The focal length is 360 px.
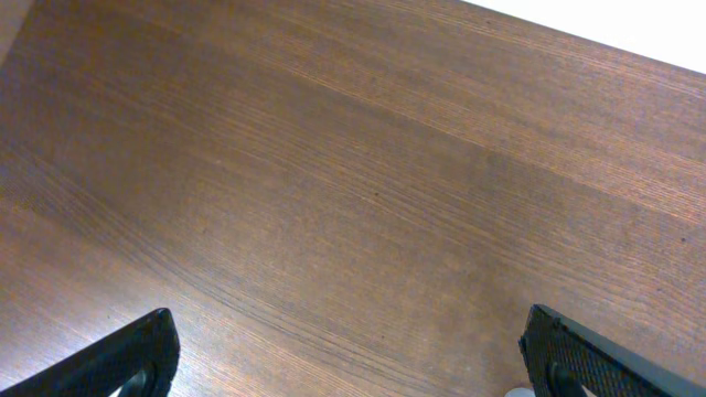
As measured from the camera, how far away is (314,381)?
373 mm

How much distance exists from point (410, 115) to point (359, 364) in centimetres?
27.1

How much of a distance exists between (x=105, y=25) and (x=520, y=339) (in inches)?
24.57

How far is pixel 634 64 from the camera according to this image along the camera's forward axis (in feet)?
1.21

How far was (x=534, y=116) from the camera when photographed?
0.38 m

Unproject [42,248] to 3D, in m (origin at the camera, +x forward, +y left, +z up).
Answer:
(0.437, 0.385, -0.060)

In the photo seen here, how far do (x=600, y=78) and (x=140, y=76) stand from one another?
53.5 cm

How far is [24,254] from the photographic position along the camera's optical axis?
1.441ft

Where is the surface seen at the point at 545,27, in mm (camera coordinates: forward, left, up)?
(387, -208, 188)

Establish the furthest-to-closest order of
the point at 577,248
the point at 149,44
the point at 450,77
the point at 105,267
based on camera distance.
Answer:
the point at 149,44, the point at 105,267, the point at 450,77, the point at 577,248

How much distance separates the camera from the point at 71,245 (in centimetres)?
43.2

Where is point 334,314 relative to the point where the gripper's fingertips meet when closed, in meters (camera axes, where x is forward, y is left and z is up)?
(0.284, 0.020, -0.088)

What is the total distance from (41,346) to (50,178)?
20.4 centimetres

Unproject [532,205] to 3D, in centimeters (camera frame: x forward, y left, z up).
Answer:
(36.6, -18.2, -0.6)

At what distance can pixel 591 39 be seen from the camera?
1.234ft

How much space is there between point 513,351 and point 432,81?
293 mm

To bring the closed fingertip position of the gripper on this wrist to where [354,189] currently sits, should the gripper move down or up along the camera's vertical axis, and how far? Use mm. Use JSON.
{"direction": "up", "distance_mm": 45}

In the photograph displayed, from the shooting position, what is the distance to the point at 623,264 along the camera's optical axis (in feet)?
1.14

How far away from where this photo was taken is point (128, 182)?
1.418 ft

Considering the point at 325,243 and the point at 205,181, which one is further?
the point at 205,181

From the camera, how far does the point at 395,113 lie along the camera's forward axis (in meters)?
0.40

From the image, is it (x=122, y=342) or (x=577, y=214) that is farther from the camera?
(x=577, y=214)

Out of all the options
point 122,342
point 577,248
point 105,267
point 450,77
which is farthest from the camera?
point 105,267

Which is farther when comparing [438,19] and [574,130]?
[438,19]

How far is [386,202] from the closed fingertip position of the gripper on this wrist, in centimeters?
29.5

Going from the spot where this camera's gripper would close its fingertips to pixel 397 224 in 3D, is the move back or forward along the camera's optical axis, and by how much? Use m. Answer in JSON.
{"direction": "forward", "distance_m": 0.287}

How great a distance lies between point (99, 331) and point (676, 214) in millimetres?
632
